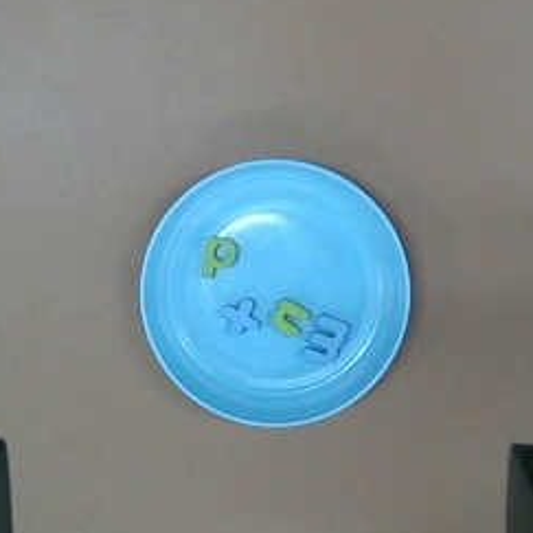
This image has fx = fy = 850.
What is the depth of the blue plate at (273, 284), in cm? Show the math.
Actual size ≈ 19.8 cm
Edge pixels: (141, 293), (409, 293)
Size in the image = 409 − 141 = 268 px
Distance from the camera = focal length × actual size / size in the image = 850 × 19.8 / 268 = 62.8 cm
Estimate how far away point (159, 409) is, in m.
0.65
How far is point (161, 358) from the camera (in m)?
0.63
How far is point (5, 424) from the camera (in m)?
0.65
